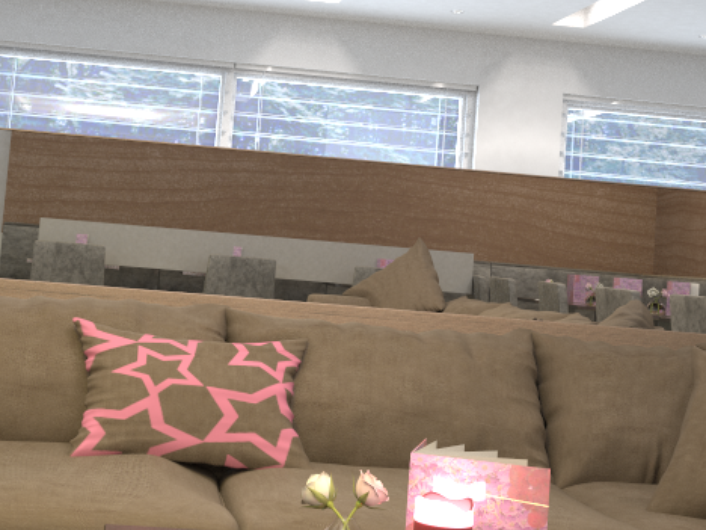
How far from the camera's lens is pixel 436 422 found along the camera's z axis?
2618mm

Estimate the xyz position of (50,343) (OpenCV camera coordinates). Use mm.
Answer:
(-573, 149, 2521)

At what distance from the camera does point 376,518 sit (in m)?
2.16

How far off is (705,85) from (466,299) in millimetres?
7467

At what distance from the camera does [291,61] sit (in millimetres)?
9418

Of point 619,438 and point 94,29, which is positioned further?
point 94,29

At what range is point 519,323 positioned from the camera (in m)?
3.02

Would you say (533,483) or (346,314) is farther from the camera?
(346,314)

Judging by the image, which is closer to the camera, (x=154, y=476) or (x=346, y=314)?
(x=154, y=476)

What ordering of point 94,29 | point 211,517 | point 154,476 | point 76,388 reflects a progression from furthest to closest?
point 94,29 > point 76,388 > point 154,476 > point 211,517

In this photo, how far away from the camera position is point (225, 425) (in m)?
2.46

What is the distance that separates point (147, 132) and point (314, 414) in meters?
7.08

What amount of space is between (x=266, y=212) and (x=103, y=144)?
1.26ft

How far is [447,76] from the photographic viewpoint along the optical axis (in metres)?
9.61

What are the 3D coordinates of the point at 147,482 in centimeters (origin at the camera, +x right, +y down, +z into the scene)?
(-34, 35, 222)

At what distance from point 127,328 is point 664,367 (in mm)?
1081

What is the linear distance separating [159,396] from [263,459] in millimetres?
221

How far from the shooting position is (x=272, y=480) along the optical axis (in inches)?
92.7

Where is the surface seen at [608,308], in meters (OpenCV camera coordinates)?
(0.57, 0.09, 3.06)

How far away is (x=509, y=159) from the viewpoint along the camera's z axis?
31.8ft

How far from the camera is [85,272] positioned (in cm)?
285

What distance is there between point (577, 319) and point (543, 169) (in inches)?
268

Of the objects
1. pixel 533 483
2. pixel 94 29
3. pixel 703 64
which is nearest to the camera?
pixel 533 483
